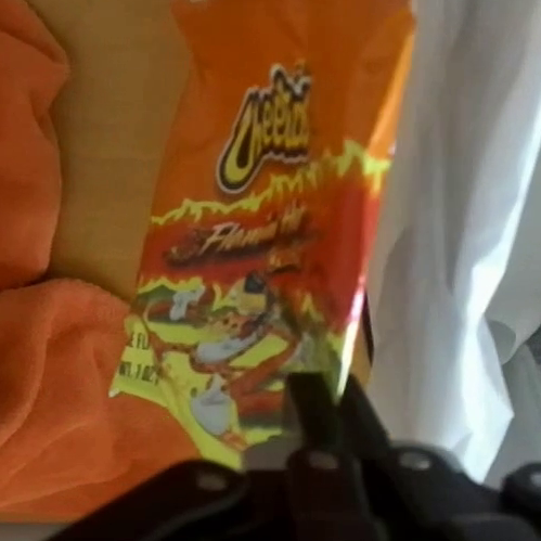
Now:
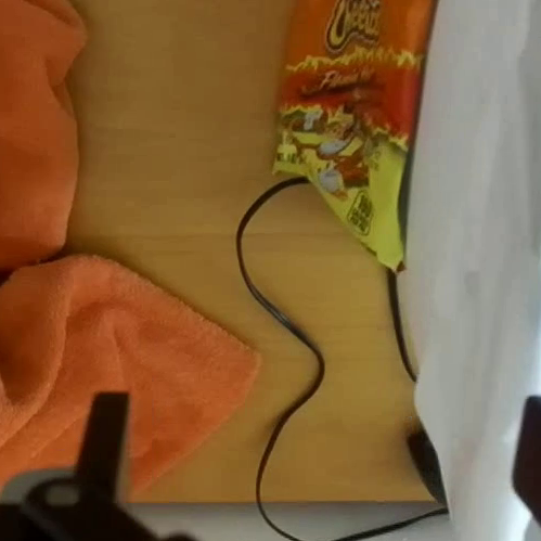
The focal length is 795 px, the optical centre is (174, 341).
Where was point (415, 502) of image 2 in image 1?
hidden
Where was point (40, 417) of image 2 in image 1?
[19, 437]
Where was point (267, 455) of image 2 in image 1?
hidden
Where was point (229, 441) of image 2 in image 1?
hidden
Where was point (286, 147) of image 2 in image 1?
hidden
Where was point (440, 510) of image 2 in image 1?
hidden
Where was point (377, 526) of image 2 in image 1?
out of view
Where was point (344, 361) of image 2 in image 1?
hidden
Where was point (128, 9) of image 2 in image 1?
[109, 45]
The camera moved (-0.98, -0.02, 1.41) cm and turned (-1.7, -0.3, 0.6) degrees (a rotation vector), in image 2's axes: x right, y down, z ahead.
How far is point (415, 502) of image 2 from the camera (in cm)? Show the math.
In image 1: hidden, so can't triangulate
Depth by eye ≈ 58.7 cm
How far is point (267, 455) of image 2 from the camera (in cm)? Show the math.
In image 1: hidden, so can't triangulate
Depth by eye ≈ 55.1 cm
